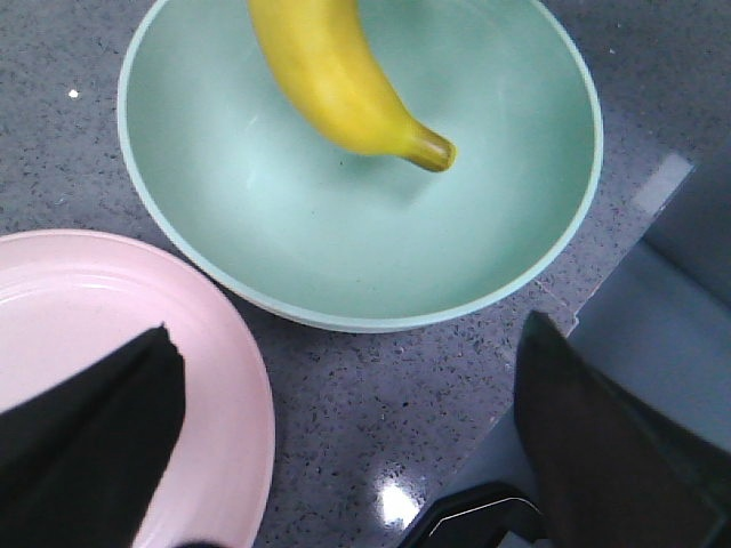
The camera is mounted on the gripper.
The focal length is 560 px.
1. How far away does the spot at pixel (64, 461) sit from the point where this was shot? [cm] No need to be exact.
I'd say 7 centimetres.
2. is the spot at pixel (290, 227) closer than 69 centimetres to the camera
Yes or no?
Yes
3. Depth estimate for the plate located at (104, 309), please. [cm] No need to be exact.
Depth: 27 centimetres.
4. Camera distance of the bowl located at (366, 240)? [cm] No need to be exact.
The bowl located at (366, 240) sits about 29 centimetres away.
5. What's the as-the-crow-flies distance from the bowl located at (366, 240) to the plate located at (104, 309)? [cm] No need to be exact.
I'd say 13 centimetres.
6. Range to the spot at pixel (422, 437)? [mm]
Its depth is about 269 millimetres.
